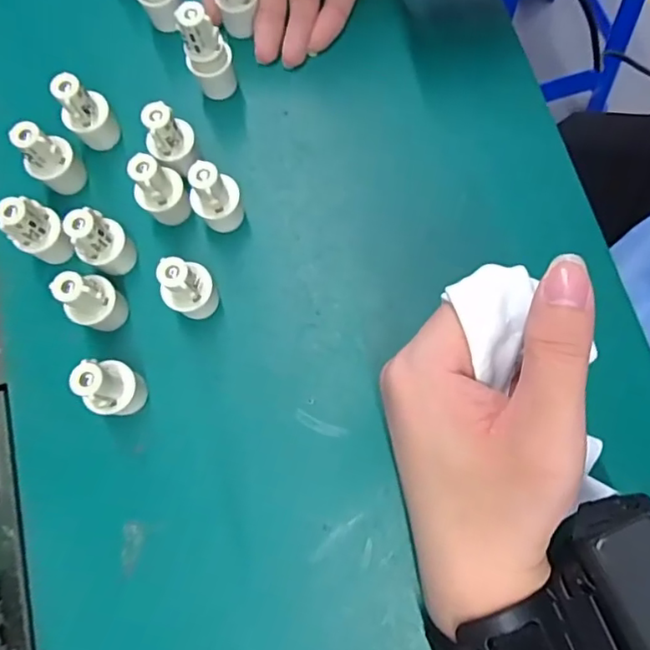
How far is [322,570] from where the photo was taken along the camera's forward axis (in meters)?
0.255

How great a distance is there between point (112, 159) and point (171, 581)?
0.722 feet

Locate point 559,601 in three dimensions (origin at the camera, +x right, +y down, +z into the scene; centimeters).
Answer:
(8.3, 9.8, 20.1)

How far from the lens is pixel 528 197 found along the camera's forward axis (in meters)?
0.290

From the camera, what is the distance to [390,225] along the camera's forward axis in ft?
0.962

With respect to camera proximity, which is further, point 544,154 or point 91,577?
point 544,154

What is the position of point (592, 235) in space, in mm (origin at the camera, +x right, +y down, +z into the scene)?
(134, -45, 281)

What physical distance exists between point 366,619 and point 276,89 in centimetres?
27.2

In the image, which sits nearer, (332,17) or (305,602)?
(305,602)

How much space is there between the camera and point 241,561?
258 mm

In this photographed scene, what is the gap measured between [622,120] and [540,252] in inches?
9.76

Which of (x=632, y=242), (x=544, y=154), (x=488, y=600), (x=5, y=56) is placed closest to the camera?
(x=488, y=600)

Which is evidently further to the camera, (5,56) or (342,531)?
(5,56)

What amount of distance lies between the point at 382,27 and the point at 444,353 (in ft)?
0.719

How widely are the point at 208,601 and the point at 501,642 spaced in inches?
5.09

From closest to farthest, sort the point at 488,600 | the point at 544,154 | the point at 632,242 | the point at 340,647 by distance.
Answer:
the point at 488,600, the point at 340,647, the point at 544,154, the point at 632,242

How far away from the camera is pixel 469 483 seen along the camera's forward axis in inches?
7.36

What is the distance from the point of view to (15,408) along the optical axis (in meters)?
0.287

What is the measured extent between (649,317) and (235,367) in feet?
0.892

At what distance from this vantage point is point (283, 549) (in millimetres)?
257

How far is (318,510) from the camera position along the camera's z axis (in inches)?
10.28

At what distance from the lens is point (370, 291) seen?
28.2 cm

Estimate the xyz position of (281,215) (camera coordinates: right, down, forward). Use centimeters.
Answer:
(-2.2, -5.8, 29.9)
